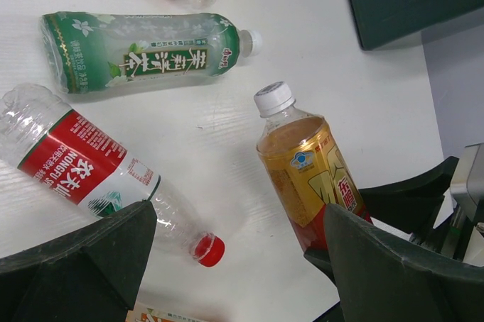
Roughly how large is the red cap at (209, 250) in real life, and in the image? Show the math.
Physical span ≈ 3.1 cm
Endpoints: (198, 262), (220, 240)
Span in the image = √((220 − 198)² + (262 − 240)²) = 31 px
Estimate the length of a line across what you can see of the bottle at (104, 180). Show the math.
Physical span ≈ 5.8 cm
Endpoints: (86, 209), (126, 149)
Span in the image = √((126 − 86)² + (209 − 149)²) = 72 px
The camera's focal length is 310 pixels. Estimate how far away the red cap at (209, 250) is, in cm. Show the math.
Distance from the camera = focal length × physical span / span in the image = 310 × 3.1 / 31 = 31.0 cm
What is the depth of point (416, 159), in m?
0.641
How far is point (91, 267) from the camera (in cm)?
8.9
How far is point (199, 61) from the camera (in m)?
0.306
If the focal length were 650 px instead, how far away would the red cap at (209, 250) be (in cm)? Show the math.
Distance from the camera = focal length × physical span / span in the image = 650 × 3.1 / 31 = 65.0 cm
